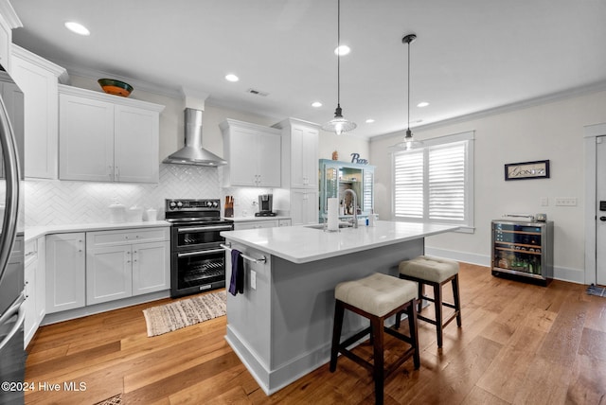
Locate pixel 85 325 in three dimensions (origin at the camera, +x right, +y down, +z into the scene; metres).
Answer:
(-2.15, 1.22, 2.53)

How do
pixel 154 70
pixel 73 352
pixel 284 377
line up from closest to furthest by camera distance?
1. pixel 284 377
2. pixel 73 352
3. pixel 154 70

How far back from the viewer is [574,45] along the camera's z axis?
2596mm

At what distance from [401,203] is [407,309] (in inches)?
172

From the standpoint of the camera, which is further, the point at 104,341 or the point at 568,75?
the point at 568,75

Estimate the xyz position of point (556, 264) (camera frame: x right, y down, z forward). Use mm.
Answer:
(3859, 945, 3902)

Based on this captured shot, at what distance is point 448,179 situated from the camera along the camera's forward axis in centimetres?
507

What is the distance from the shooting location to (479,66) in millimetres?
2998

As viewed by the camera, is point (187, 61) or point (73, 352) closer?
point (73, 352)

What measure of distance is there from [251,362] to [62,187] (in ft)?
10.0

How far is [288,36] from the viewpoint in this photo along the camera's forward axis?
8.06 feet

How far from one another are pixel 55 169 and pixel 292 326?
2.95m

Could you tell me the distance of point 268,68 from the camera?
3088 millimetres

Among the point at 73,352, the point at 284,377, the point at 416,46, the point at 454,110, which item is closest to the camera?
the point at 284,377

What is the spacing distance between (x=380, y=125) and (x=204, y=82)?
11.6ft

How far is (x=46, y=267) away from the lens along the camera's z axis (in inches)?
97.6

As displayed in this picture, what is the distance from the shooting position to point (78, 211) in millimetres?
3125

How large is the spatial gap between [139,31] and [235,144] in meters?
1.83

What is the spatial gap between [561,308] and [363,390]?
2772 millimetres

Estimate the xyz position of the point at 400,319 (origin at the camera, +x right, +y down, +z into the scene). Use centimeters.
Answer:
(95, 114, 251)

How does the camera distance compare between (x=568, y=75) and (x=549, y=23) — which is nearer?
(x=549, y=23)

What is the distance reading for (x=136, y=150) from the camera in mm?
3232

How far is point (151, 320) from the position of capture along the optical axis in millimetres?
2617
